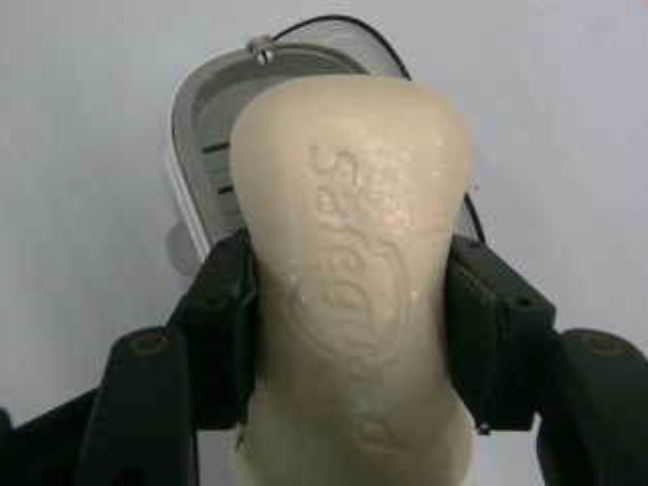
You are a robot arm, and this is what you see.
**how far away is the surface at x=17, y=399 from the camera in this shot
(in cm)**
17.4 cm or so.

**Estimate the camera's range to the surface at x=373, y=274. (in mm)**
Maybe 70 mm.

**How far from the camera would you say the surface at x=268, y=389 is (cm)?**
It's 7.7 cm away.

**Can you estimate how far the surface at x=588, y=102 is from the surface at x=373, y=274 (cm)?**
I'd say 20.4 cm.

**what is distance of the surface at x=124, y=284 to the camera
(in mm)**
Approximately 186 mm.

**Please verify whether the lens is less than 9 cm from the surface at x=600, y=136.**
No.

